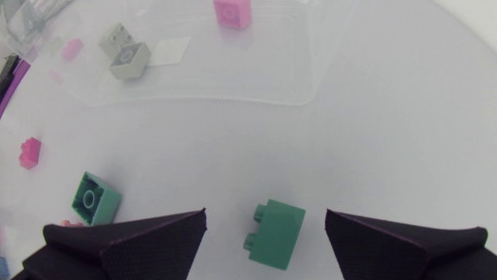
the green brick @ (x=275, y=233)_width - 2.0 centimetres.
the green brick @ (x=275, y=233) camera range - 9.9 centimetres.
